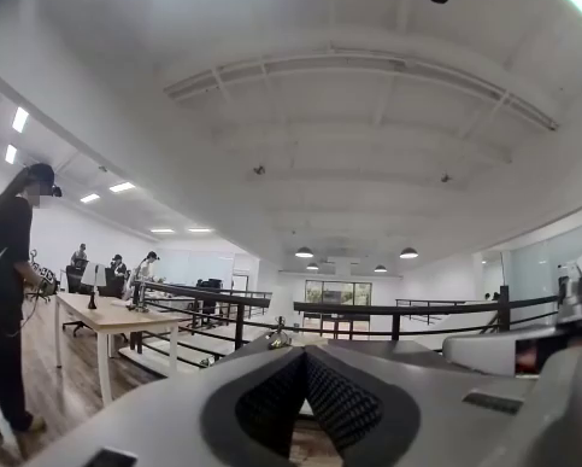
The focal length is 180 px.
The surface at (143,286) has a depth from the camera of 1.330 metres.
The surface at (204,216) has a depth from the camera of 2.837 metres.
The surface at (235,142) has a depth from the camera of 2.818 metres.
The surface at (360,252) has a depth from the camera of 6.657 metres.
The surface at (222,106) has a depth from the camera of 2.168 metres.
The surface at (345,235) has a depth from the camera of 5.699 metres.
